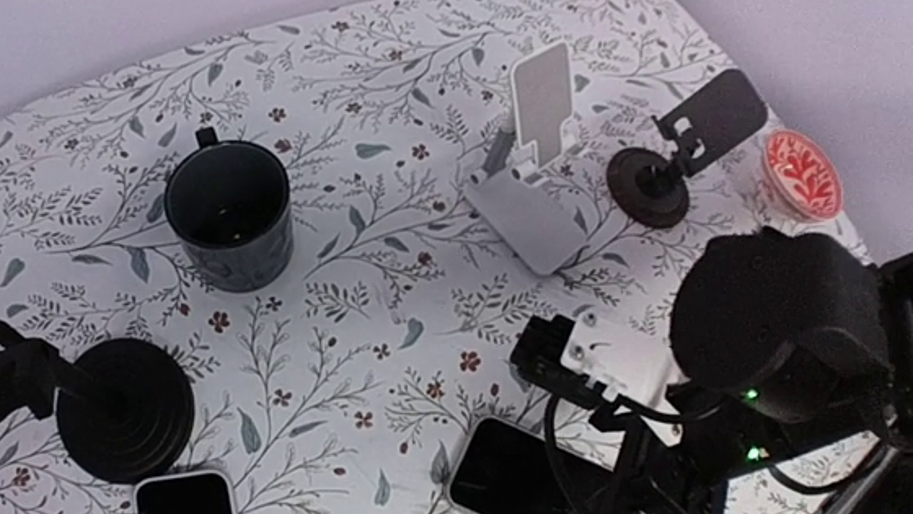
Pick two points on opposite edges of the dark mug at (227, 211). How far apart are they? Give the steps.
True span ≈ 11.3 cm
Edges: (224, 141), (232, 291)
Span in the image = √((232 − 224)² + (291 − 141)²) = 150 px
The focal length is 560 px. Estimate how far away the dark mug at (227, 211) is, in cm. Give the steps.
Distance = focal length × true span / span in the image = 560 × 11.3 / 150 = 42.2 cm
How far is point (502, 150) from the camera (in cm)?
44.0
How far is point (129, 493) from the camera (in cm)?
35.9
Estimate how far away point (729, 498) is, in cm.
38.3
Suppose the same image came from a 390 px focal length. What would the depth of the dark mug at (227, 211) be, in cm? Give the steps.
Distance = focal length × true span / span in the image = 390 × 11.3 / 150 = 29.4 cm
